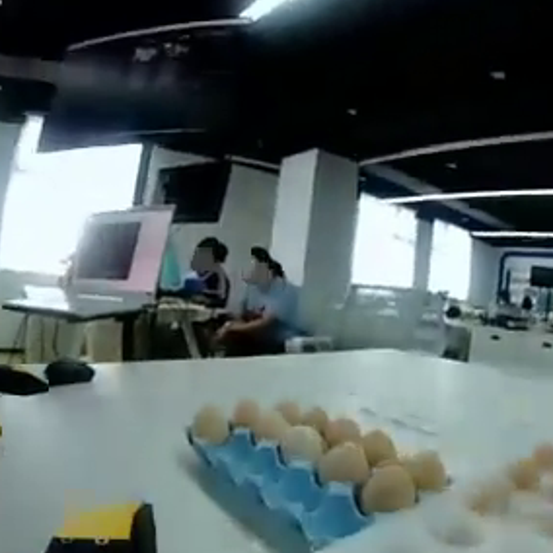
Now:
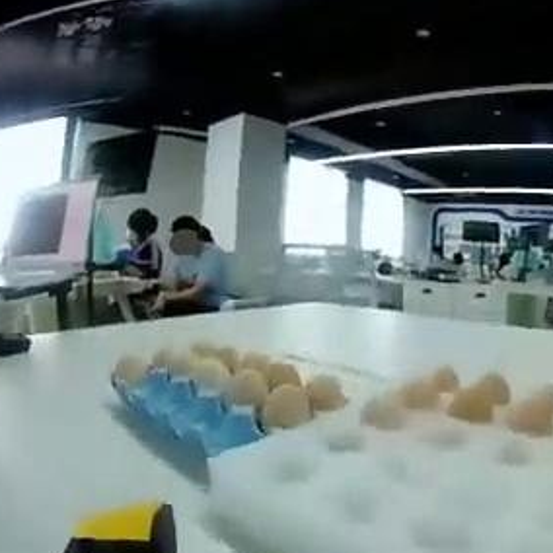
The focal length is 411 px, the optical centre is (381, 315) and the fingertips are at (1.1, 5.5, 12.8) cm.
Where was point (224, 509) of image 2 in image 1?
out of view
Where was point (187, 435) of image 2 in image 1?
[282, 512]
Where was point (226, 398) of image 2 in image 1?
[320, 471]
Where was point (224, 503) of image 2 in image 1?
out of view
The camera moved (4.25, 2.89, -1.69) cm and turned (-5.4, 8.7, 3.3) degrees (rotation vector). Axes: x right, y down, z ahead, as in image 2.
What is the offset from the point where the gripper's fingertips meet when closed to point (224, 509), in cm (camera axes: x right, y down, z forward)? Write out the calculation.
In image 1: out of view, so can't triangulate
Estimated depth ≈ 21.9 cm
Right of the camera ≈ -9.6 cm
Down from the camera ≈ 11.9 cm
From the fingertips = (right, down, depth) − fingertips = (-9.6, 11.9, 21.9) − (1.1, 5.5, 12.8) = (-10.7, 6.4, 9.1) cm
Between the fingers? no
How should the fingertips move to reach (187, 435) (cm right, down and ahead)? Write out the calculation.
In image 1: (282, 512)
Lens distortion: too large to triangulate
Estimated depth ≈ 27.6 cm
Right of the camera ≈ -14.6 cm
Down from the camera ≈ 9.0 cm
From the fingertips = (right, down, depth) − fingertips = (-14.6, 9.0, 27.6) − (1.1, 5.5, 12.8) = (-15.7, 3.5, 14.8) cm
Between the fingers? no
